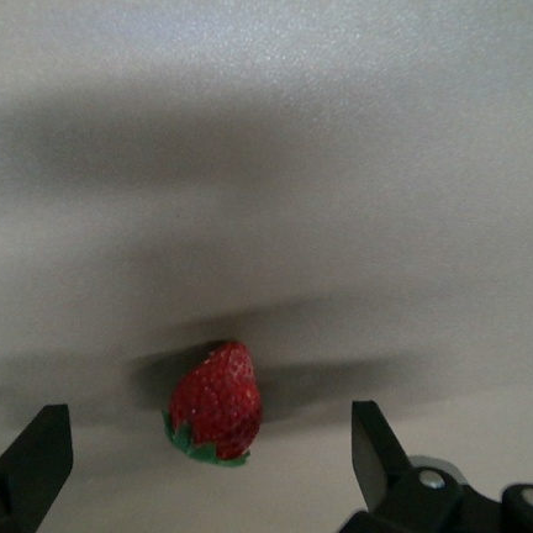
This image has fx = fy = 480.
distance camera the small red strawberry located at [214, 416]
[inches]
6 inches
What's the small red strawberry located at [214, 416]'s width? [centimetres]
3 centimetres
